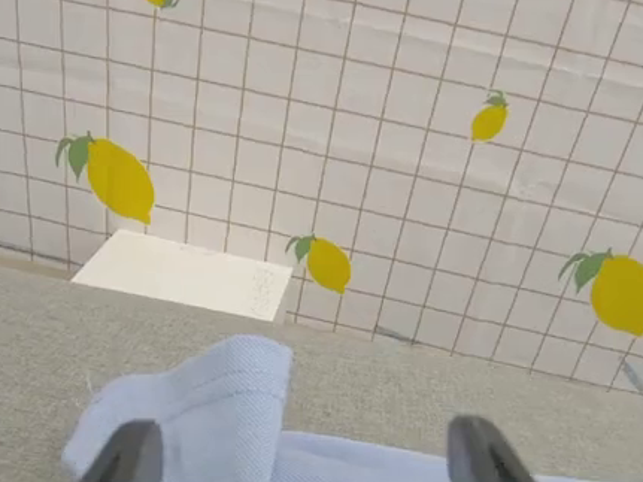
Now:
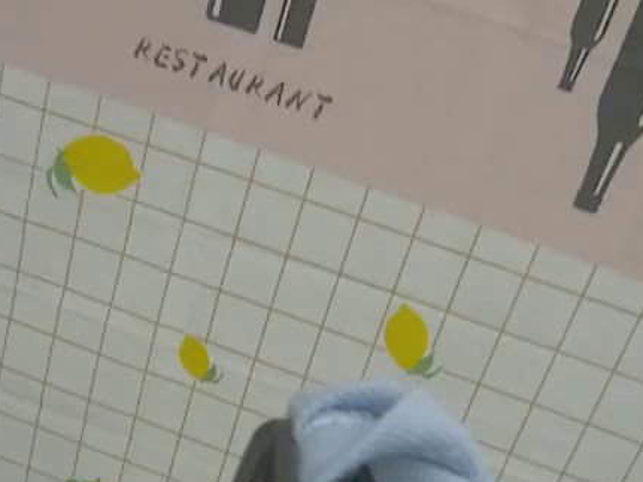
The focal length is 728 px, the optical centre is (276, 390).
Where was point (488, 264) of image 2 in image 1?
out of view
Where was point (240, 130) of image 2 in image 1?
out of view
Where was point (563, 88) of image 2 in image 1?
out of view
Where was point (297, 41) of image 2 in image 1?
out of view
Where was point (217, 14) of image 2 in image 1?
out of view
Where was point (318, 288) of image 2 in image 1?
out of view
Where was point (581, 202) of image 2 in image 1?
out of view
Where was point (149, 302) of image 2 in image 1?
out of view
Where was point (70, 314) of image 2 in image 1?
out of view
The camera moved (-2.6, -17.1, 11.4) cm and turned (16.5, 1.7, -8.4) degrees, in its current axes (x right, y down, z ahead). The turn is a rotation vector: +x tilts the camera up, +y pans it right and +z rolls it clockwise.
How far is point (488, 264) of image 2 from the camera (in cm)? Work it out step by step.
Same point in image 1: out of view, so can't triangulate
Depth by eye ≈ 61.0 cm
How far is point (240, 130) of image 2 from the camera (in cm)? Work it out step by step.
Same point in image 1: out of view, so can't triangulate
Depth by eye ≈ 61.5 cm
